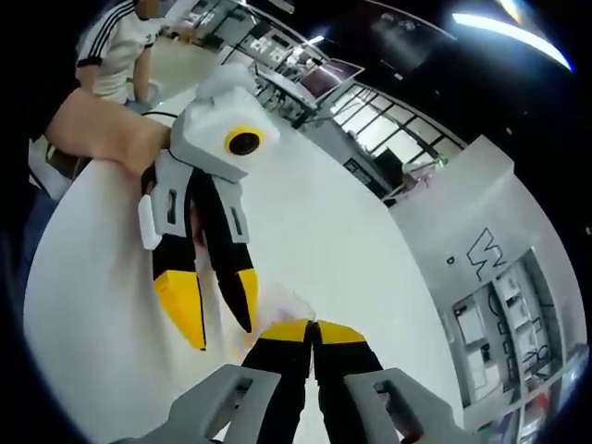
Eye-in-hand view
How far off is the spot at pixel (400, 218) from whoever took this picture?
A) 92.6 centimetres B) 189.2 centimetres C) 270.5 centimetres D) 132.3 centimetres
C
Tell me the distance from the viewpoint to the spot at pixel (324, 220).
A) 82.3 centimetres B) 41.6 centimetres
B
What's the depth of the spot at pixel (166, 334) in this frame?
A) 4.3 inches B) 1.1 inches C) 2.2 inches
A
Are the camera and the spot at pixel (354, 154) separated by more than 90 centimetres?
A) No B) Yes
B
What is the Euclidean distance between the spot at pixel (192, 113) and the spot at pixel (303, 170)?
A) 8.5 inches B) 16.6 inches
B
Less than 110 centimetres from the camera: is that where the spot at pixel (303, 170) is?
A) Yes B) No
A
